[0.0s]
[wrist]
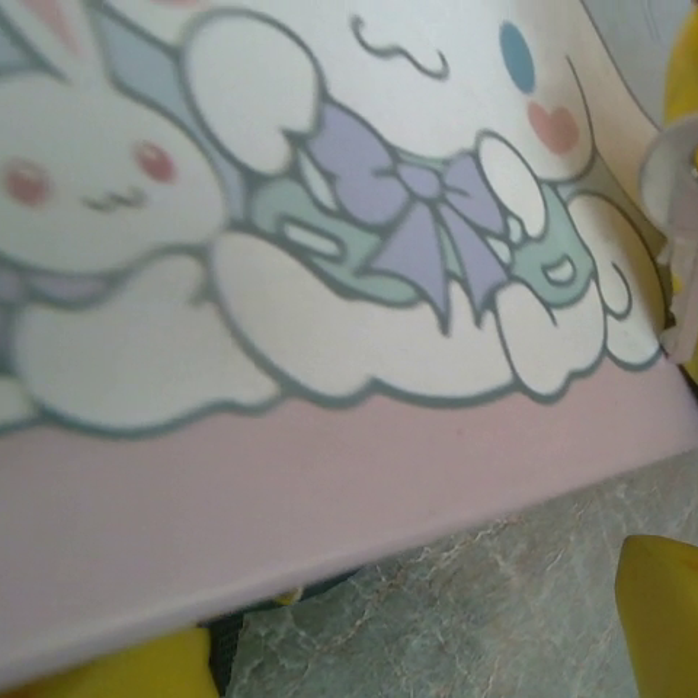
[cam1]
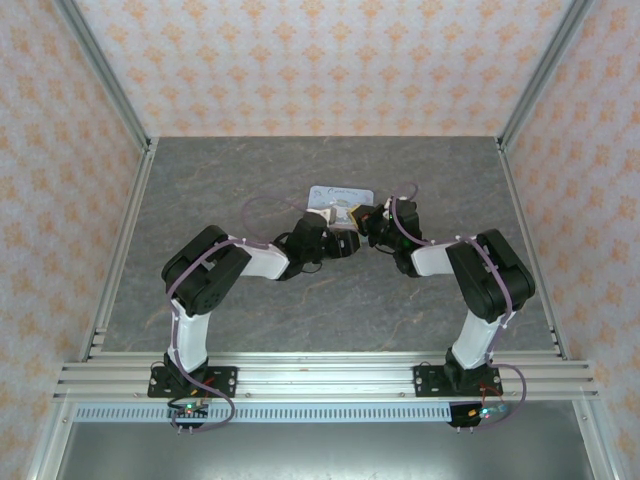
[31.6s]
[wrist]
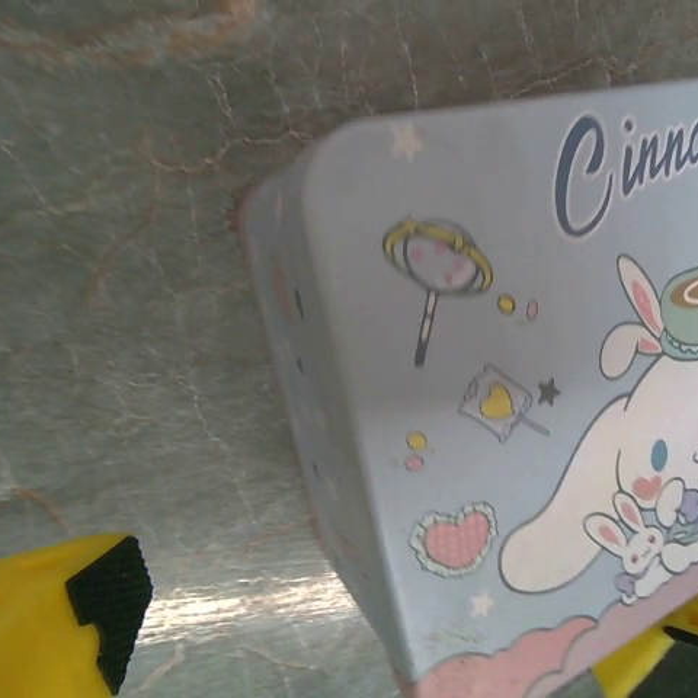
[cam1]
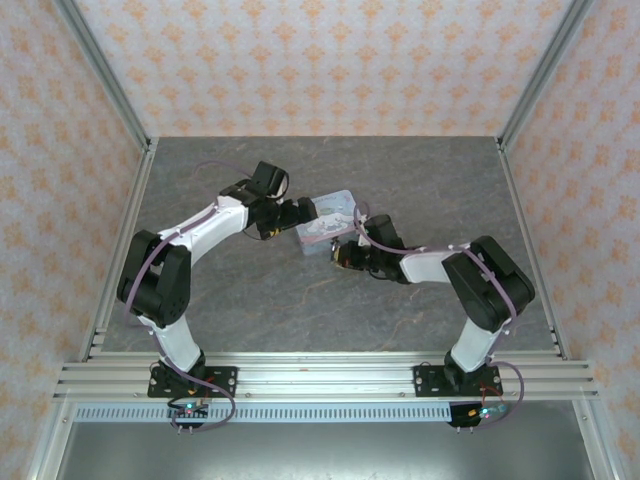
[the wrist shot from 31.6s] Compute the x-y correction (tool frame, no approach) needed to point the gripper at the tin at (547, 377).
Translate 24 millimeters to the right and 17 millimeters up.
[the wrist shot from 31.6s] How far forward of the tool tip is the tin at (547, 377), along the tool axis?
Roughly 33 millimeters.
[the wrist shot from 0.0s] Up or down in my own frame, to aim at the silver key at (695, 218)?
Up.
